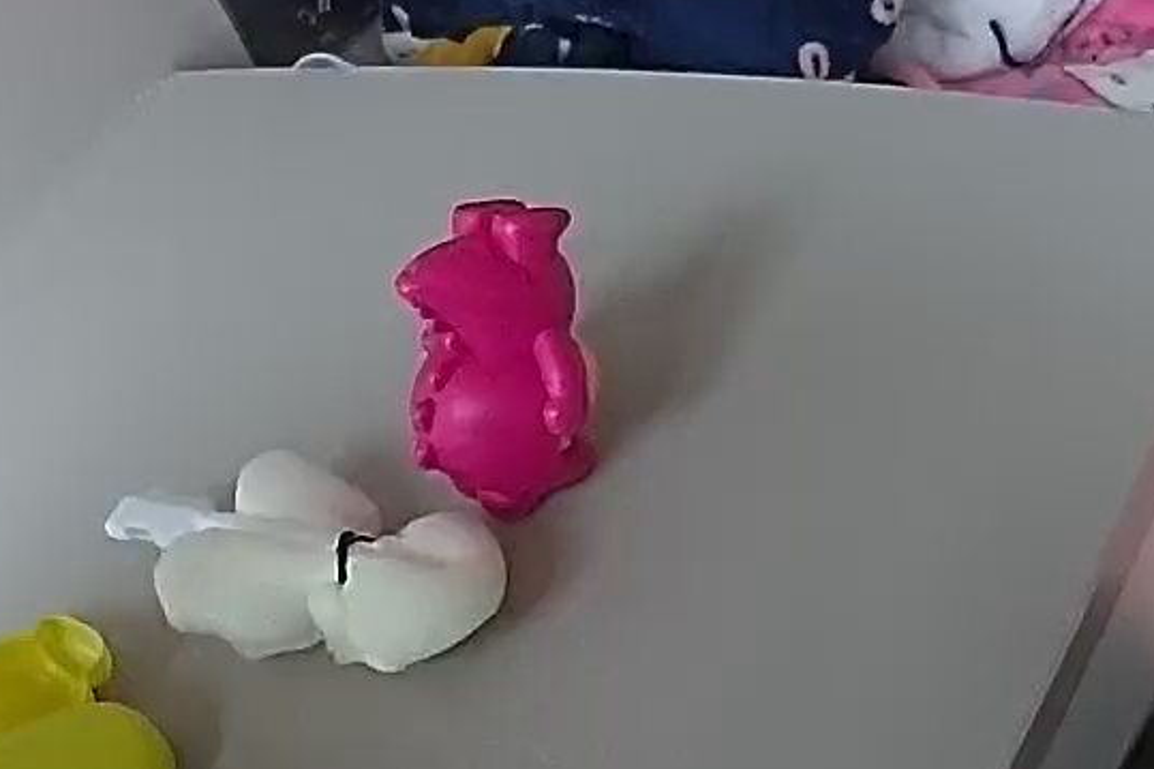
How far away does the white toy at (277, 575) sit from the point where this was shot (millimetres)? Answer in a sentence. The range from the camera to the white toy at (277, 575) is 260 millimetres.
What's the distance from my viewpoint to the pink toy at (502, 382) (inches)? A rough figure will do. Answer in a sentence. The depth of the pink toy at (502, 382) is 10 inches.
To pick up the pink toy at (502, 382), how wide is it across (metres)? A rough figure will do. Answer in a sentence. For the pink toy at (502, 382), the width is 0.03 metres.
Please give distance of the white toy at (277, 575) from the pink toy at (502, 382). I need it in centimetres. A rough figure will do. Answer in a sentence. The real-world distance between the white toy at (277, 575) and the pink toy at (502, 382) is approximately 6 centimetres.
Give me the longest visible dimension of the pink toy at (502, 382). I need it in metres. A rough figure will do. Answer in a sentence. The physical length of the pink toy at (502, 382) comes to roughly 0.07 metres.
